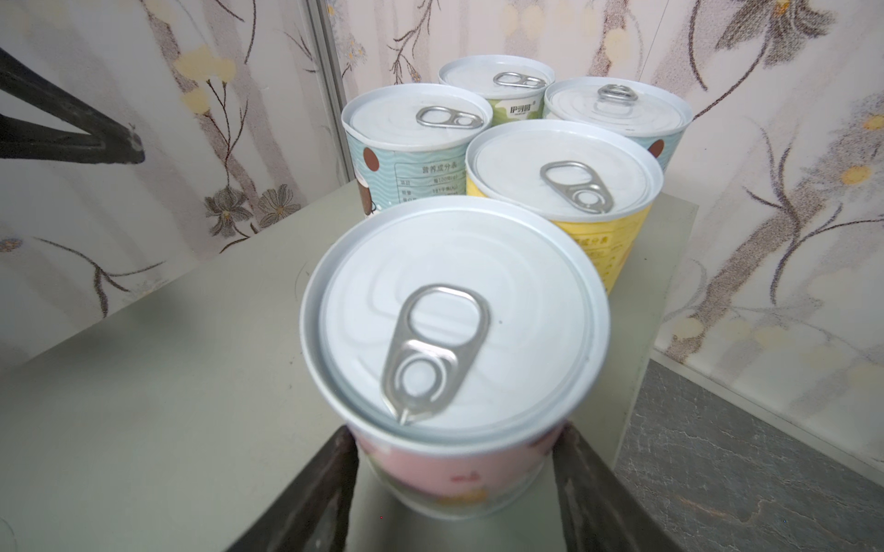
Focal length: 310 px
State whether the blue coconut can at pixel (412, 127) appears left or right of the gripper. My answer: left.
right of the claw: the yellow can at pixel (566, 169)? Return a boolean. True
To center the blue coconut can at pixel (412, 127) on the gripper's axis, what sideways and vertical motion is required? To center the blue coconut can at pixel (412, 127) on the tool axis, the gripper moves 18 mm to the left and 75 mm up.
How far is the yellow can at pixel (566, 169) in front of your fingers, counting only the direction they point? That'd be 66 mm.
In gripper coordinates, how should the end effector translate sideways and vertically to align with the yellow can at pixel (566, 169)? In the tool frame, pointing the fingers straight at the yellow can at pixel (566, 169) calls for a shift of 47 mm to the right and 63 mm up.
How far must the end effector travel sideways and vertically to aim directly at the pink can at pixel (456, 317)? Just 2 mm to the right and 42 mm up.
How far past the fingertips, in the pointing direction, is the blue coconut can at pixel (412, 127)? I'd say 103 mm.
